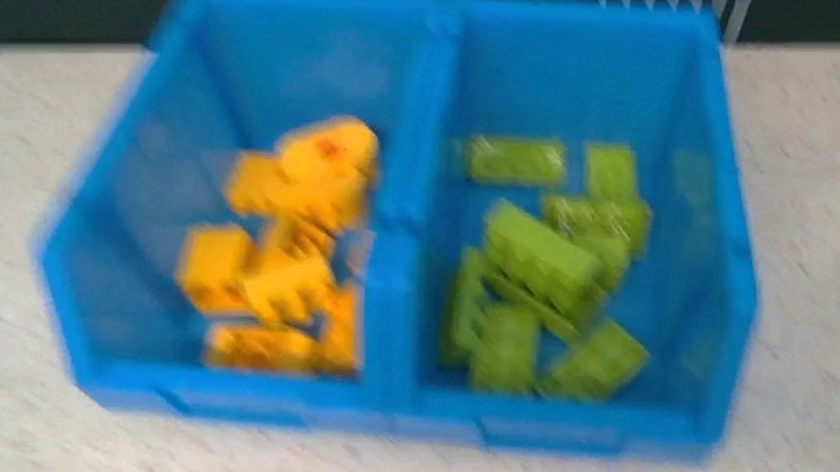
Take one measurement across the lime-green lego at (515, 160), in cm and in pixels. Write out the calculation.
Actual size ≈ 3.2 cm
Opposite edges: (515, 183), (517, 138)
Size in the image = √((517 − 515)² + (183 − 138)²) = 45 px
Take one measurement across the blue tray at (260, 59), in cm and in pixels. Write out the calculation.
Actual size ≈ 30.5 cm
Opposite edges: (68, 191), (747, 238)
Size in the image = √((747 − 68)² + (238 − 191)²) = 681 px
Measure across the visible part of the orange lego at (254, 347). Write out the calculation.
Actual size ≈ 6.0 cm
Opposite edges: (207, 344), (315, 352)
Size in the image = √((315 − 207)² + (352 − 344)²) = 108 px
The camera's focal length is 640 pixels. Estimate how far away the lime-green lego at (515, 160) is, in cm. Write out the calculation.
Depth = focal length × actual size / size in the image = 640 × 3.2 / 45 = 45.5 cm
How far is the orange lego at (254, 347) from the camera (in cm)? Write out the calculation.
Depth = focal length × actual size / size in the image = 640 × 6.0 / 108 = 35.6 cm
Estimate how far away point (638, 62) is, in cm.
37.2
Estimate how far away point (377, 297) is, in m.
0.262
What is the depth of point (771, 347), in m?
0.372
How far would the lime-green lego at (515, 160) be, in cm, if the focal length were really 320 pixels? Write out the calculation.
Depth = focal length × actual size / size in the image = 320 × 3.2 / 45 = 22.8 cm
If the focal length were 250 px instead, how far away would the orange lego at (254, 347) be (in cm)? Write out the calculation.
Depth = focal length × actual size / size in the image = 250 × 6.0 / 108 = 13.9 cm
